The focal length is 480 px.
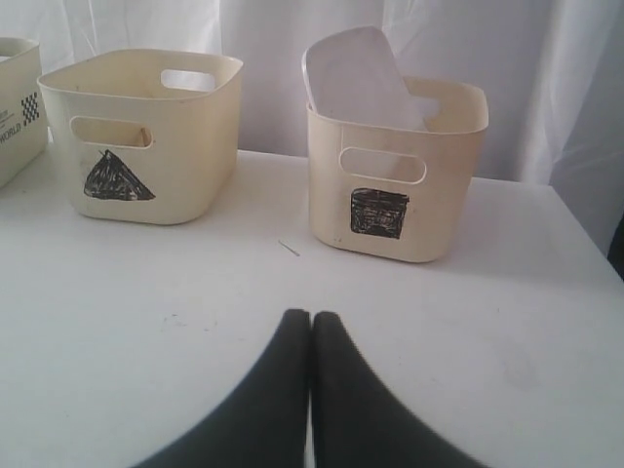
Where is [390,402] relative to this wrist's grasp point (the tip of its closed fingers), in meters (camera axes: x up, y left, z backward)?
(0.001, -0.013, 0.042)

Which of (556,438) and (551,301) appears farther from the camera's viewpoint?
(551,301)

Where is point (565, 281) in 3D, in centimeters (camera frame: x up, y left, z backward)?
(-6.7, -25.2, -48.2)

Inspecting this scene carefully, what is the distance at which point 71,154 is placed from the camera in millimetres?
483

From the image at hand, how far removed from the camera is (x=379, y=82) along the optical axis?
0.60 metres

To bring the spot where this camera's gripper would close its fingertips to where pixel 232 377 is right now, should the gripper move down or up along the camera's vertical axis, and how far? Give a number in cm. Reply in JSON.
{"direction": "down", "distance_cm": 8.5}

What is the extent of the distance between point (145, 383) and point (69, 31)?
26.50 inches

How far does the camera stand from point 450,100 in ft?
2.03

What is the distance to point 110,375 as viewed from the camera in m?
0.34

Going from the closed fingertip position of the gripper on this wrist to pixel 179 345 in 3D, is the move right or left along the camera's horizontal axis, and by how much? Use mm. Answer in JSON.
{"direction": "left", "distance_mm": 100}

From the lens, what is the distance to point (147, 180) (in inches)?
19.25

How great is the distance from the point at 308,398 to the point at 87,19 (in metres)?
0.84

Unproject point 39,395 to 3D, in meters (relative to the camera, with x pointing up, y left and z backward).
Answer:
(-0.120, 0.180, -0.321)

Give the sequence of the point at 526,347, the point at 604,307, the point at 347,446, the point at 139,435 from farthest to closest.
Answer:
the point at 604,307
the point at 526,347
the point at 139,435
the point at 347,446

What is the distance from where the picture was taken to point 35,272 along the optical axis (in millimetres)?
439

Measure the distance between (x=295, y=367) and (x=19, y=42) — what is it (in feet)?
2.46

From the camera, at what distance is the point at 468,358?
0.38m

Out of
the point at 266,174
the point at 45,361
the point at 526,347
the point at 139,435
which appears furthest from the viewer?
the point at 266,174

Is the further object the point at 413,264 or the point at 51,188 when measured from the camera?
the point at 51,188

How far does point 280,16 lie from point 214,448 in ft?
2.38

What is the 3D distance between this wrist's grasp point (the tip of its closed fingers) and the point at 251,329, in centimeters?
28.1

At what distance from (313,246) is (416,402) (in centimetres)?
21.0

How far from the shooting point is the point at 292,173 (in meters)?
0.68

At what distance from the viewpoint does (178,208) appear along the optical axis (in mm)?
514

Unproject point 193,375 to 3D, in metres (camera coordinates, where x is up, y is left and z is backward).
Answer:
(-0.115, 0.084, -0.344)

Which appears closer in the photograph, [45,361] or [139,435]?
[139,435]

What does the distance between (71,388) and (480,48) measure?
659 millimetres
